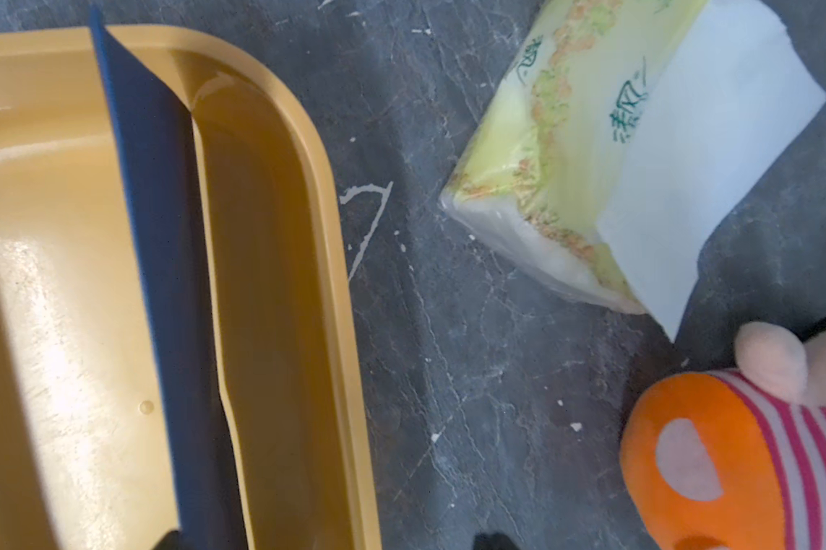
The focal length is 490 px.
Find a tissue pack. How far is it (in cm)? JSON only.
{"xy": [577, 141], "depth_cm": 18.2}
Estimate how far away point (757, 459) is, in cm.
20.0
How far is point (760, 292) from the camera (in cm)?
26.3
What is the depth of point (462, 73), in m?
0.217
